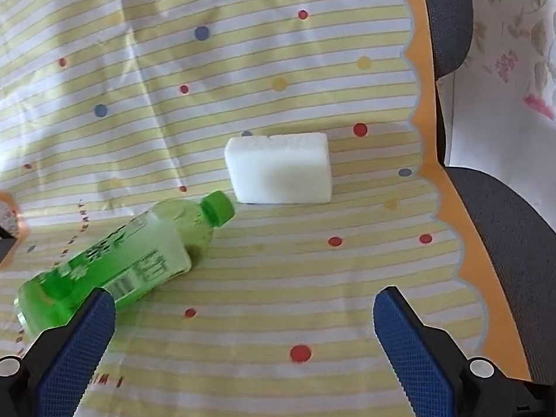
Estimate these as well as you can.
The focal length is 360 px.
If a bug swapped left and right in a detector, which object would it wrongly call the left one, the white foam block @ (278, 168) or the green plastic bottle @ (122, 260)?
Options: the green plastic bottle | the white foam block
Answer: the white foam block
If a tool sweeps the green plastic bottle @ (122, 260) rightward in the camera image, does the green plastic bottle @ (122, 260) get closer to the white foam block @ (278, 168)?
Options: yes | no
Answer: yes
